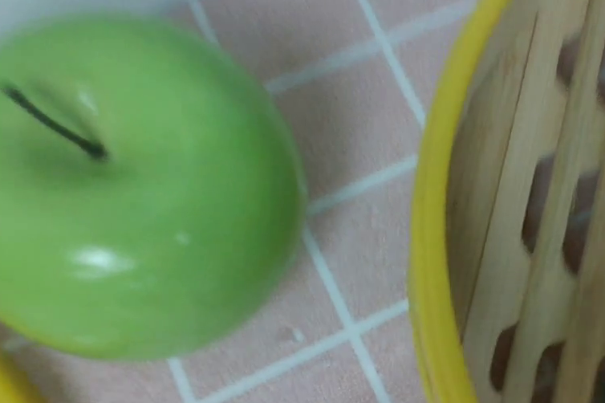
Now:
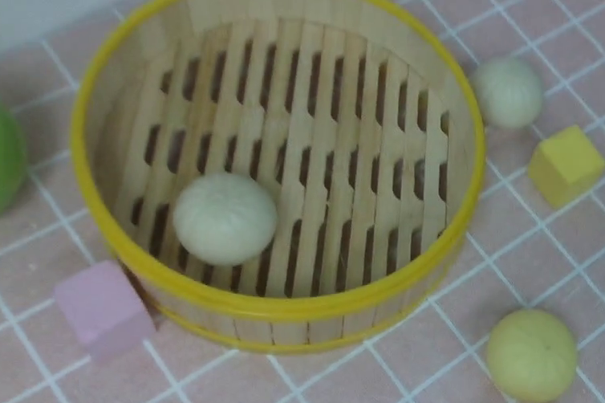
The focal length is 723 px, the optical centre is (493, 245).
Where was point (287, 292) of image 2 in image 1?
out of view
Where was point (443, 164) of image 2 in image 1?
out of view
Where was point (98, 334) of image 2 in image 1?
out of view
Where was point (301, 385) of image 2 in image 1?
out of view
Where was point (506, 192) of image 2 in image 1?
out of view
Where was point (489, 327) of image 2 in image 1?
out of view
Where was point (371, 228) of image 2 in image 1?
out of view
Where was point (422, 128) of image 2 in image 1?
out of view
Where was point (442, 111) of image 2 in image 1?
out of view
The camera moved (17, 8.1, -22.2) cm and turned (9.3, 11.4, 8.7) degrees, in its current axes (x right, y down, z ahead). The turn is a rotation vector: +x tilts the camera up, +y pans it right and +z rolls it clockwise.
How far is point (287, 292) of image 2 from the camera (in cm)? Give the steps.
In image 1: out of view, so can't triangulate
Estimated depth ≈ 40.8 cm
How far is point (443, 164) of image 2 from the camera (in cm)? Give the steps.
In image 1: out of view, so can't triangulate
Estimated depth ≈ 46.2 cm
